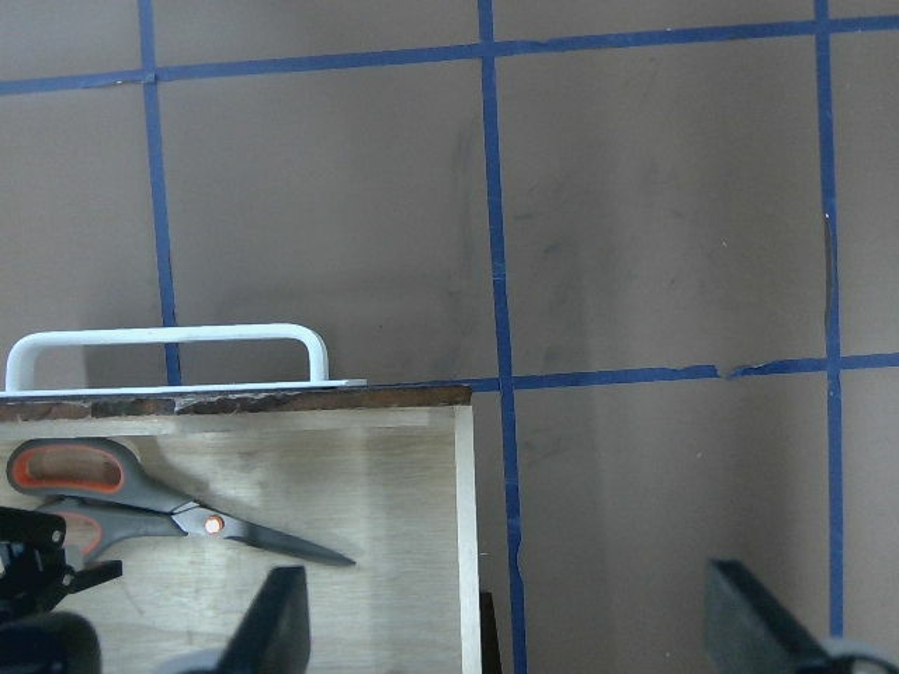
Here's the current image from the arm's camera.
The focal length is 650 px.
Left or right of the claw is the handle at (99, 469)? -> Left.
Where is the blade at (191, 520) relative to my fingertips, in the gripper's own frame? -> Left by 0.160 m, down by 0.064 m and forward by 0.203 m.
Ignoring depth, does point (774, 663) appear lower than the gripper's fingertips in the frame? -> Yes.
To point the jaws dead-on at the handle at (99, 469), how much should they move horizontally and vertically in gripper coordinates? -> Left by 0.214 m and down by 0.036 m.
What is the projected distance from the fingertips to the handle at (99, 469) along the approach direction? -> About 0.208 m.
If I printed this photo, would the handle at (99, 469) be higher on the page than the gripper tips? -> Yes.
